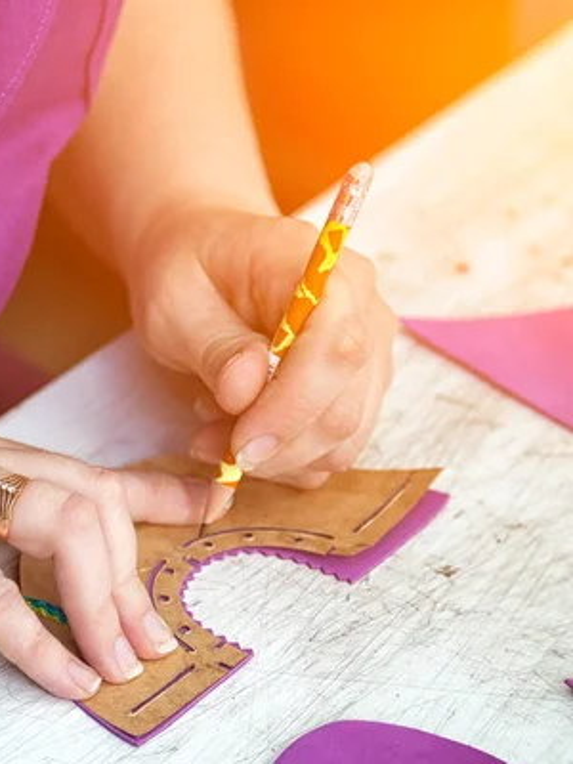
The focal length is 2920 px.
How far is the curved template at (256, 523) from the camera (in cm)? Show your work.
Edges: (52, 604), (441, 470)
Actual size ≈ 15.4 cm
Size in pixels = √((441 - 52)² + (604 - 470)²) = 411 px
Distance = focal length · actual size / size in pixels = 2920 · 15.4 / 411 = 109.4 cm
